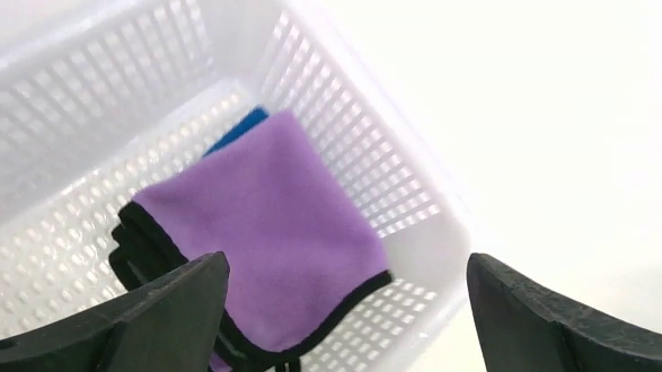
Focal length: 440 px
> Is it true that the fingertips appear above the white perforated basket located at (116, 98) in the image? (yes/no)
No.
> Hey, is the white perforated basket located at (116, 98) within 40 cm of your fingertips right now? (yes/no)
Yes.
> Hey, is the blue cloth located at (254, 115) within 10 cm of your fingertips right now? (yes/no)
No.
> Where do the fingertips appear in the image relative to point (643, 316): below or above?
Above.
